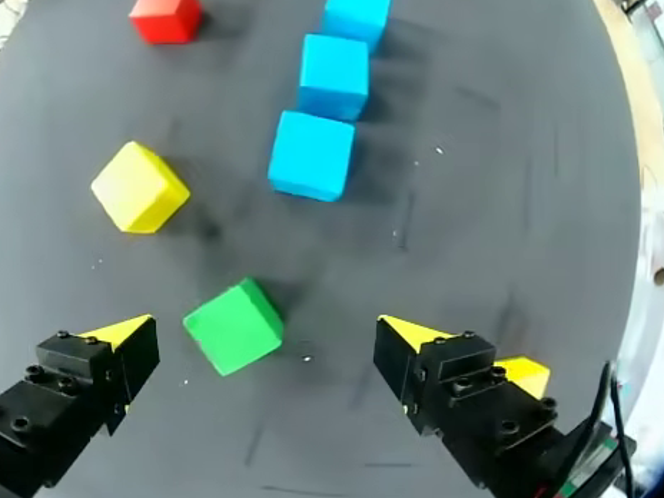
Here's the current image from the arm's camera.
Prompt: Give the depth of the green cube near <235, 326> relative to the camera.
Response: Around 11.2 cm

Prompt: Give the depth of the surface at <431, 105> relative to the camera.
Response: Around 15.1 cm

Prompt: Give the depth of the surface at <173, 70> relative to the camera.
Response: Around 13.2 cm

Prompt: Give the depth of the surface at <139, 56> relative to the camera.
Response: Around 12.8 cm

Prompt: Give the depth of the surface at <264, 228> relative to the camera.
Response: Around 14.2 cm

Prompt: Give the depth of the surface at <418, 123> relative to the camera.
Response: Around 15.0 cm

